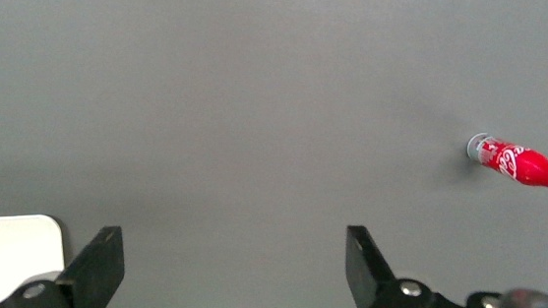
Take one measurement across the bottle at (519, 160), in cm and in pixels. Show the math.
Real size ≈ 4.6 cm
Opposite edges: (512, 177), (525, 147)
Size in the image = √((525 − 512)² + (177 − 147)²) = 33 px
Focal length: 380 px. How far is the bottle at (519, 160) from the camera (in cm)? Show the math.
Distance = focal length × real size ÷ size in the image = 380 × 4.6 ÷ 33 = 53.0 cm
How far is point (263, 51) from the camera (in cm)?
59.2
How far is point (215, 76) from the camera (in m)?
0.591
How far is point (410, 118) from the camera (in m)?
0.628
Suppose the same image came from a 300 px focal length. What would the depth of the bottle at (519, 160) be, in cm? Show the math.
Distance = focal length × real size ÷ size in the image = 300 × 4.6 ÷ 33 = 41.8 cm
